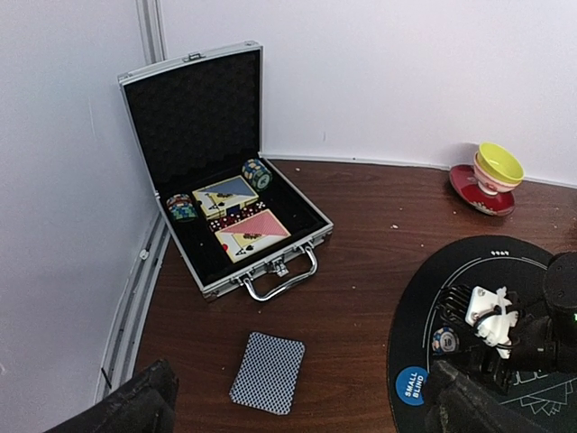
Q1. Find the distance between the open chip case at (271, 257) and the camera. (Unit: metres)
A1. 0.392 metres

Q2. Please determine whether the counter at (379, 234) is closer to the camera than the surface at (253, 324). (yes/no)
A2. No

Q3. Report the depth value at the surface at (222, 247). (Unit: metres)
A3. 0.410 metres

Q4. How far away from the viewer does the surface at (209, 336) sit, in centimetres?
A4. 34.4 centimetres

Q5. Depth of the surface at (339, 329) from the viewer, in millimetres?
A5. 358 millimetres

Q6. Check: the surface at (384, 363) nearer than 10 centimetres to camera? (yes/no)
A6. No

